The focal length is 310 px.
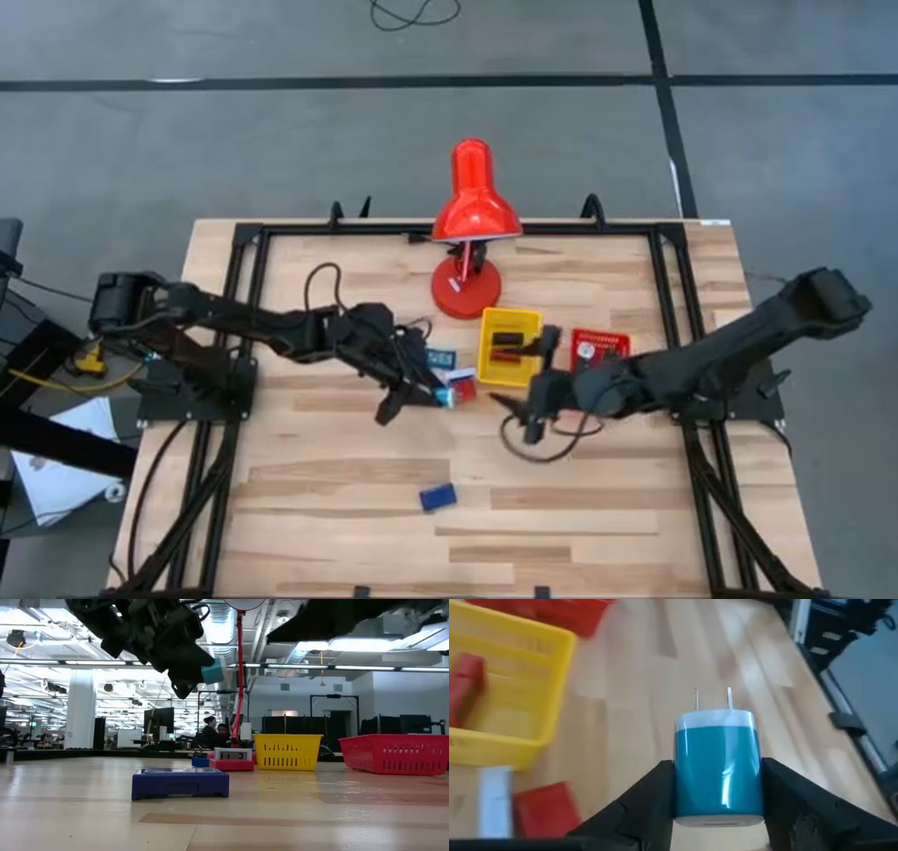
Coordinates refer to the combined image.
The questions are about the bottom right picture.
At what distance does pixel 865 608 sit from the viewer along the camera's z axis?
0.635 metres

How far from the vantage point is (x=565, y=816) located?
208 millimetres

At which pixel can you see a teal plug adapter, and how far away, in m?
(716, 767), 0.095 m

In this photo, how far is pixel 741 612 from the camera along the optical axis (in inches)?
20.32

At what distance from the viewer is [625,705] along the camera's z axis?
0.999 feet

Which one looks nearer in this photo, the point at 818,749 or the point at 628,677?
the point at 628,677

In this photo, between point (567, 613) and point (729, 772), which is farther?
point (567, 613)

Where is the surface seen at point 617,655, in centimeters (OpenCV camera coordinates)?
(-6.1, -7.6, 34.2)

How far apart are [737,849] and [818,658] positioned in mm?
581

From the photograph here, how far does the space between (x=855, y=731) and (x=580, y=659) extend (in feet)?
1.197

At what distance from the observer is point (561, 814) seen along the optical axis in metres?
0.208

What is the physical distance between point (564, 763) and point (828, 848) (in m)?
0.219

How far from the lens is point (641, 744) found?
28.3 centimetres

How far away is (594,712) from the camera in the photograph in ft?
0.941

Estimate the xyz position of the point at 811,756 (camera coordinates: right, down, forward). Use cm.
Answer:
(16.2, 3.7, 35.5)

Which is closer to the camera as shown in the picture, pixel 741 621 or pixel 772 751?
pixel 772 751

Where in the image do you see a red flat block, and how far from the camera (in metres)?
(546, 810), 0.206 metres

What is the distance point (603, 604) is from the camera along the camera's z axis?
0.307 meters

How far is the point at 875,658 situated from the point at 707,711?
3.282 metres
